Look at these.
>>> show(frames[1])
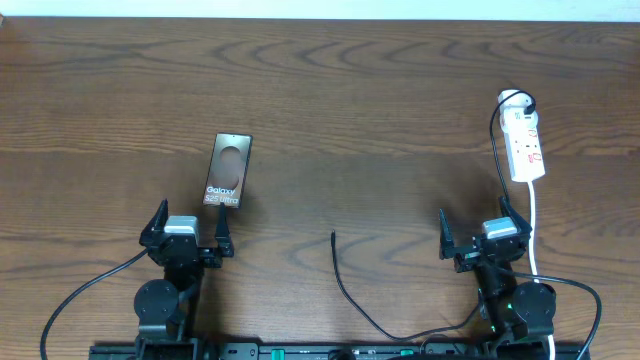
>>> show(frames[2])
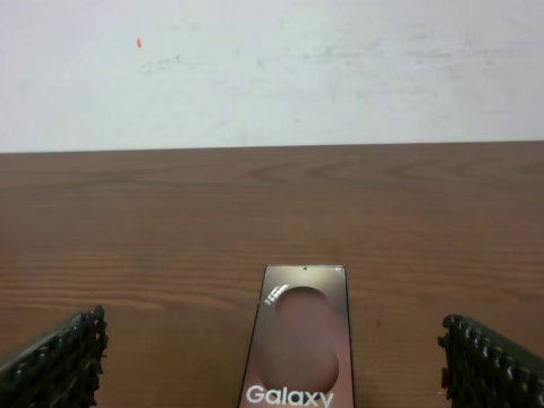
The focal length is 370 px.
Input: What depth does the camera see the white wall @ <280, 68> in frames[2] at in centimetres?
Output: 55.3cm
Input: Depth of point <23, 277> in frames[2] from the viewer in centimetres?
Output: 36.3cm
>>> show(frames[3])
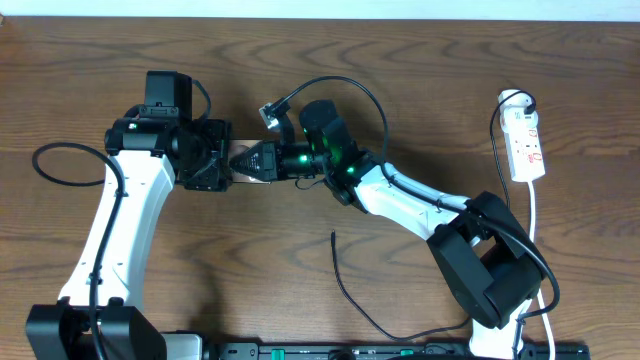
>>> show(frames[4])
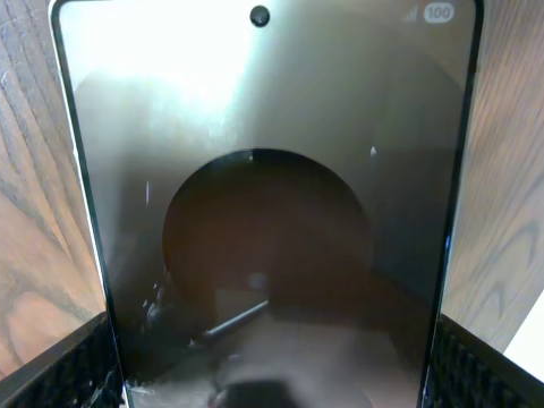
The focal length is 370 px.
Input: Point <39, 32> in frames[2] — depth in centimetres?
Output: 52.9cm
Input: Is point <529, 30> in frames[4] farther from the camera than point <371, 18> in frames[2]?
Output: no
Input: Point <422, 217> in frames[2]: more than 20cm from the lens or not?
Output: yes
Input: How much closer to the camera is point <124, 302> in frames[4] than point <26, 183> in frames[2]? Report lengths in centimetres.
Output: 44.7cm
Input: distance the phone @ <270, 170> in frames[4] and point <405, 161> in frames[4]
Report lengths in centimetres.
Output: 2.6cm
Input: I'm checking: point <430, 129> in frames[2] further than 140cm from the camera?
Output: no
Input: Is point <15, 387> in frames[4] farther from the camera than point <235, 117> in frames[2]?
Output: no
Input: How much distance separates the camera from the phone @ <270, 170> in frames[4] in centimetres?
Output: 7.3cm
